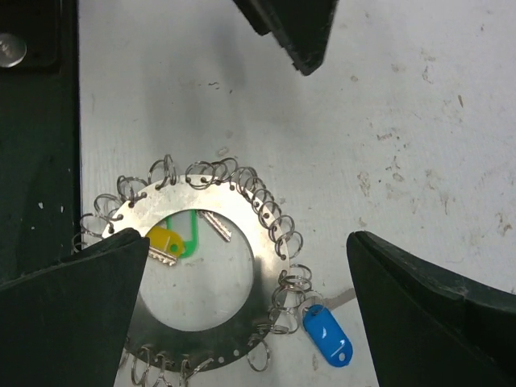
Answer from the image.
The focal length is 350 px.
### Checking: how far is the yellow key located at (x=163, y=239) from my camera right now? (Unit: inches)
Its depth is about 10.0 inches.

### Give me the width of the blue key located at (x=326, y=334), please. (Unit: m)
About 0.022 metres across.

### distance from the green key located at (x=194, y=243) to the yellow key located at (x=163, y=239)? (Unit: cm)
Around 2.3 centimetres.

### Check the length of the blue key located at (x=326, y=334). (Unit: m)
Approximately 0.051 metres.

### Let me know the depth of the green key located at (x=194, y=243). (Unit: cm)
Somewhere near 26.0 centimetres.

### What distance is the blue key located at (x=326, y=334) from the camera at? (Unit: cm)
Maybe 25.2 centimetres.

